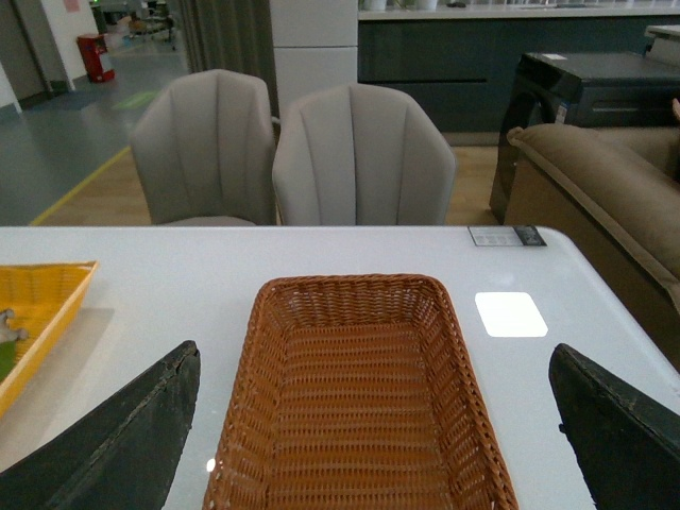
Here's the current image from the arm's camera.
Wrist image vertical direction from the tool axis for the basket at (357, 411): Down
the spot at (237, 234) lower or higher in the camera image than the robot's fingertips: Higher
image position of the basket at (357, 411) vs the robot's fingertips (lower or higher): Lower
